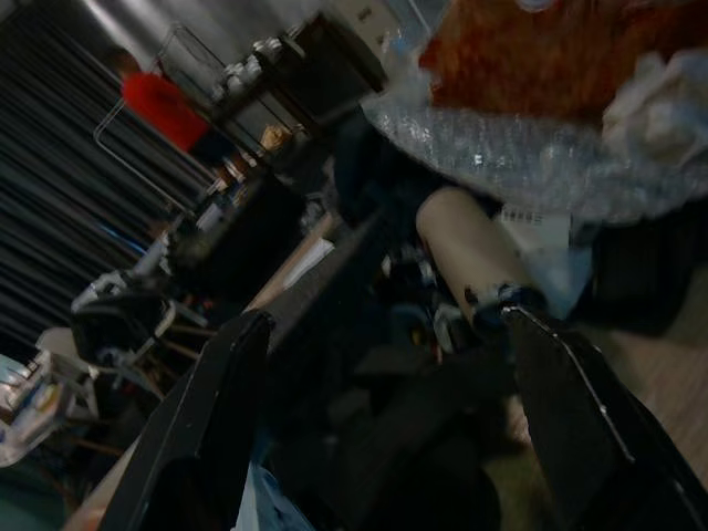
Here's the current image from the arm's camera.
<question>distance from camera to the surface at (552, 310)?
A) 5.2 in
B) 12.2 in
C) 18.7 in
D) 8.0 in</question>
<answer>D)</answer>
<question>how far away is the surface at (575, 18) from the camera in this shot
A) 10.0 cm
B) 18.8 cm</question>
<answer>B)</answer>
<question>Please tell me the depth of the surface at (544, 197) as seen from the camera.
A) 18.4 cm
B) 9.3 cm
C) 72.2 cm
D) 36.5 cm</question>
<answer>A)</answer>
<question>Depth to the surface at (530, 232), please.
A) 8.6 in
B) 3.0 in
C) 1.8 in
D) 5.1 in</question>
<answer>A)</answer>
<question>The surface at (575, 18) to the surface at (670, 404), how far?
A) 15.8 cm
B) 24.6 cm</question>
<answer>A)</answer>
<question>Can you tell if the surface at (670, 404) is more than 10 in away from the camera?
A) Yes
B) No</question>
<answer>B)</answer>
